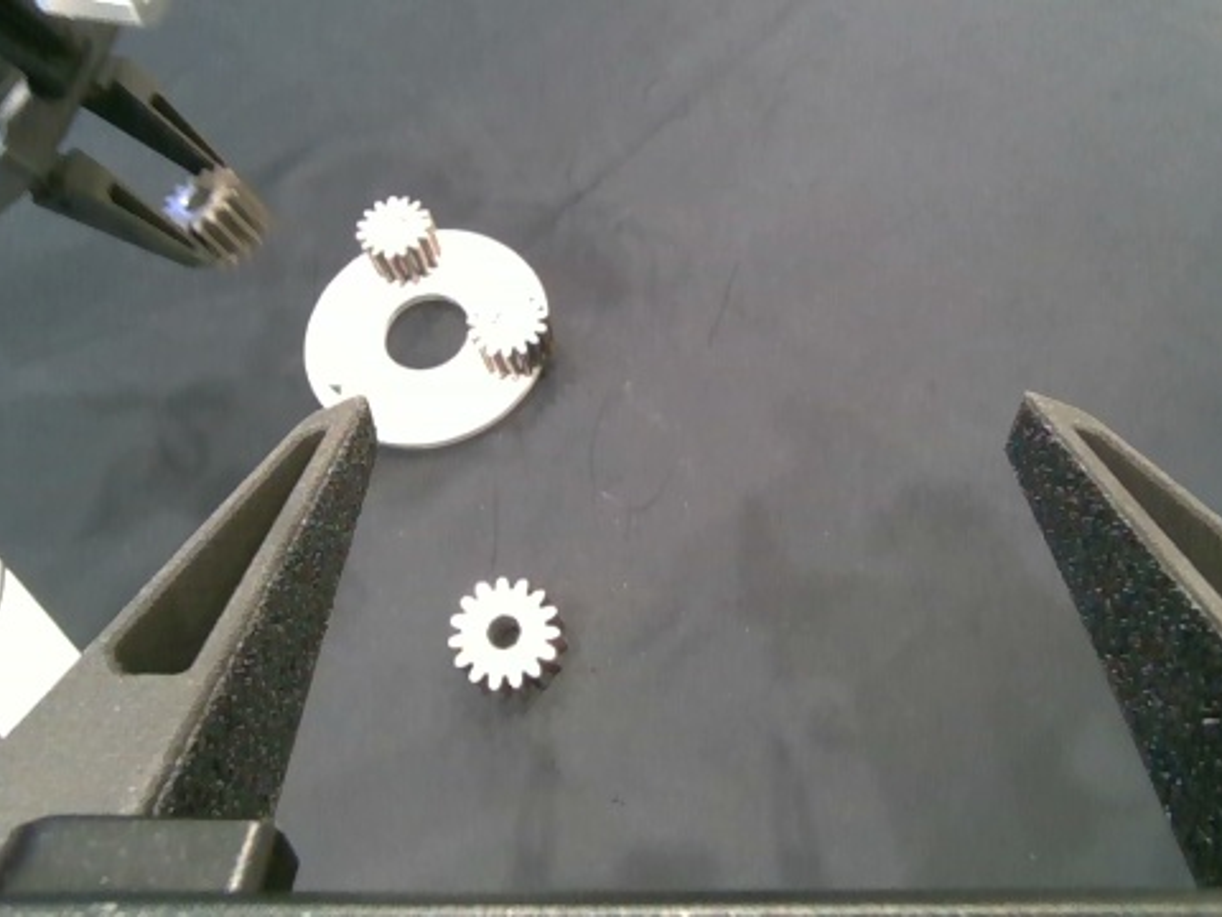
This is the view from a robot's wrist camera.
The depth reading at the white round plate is forty-five centimetres.
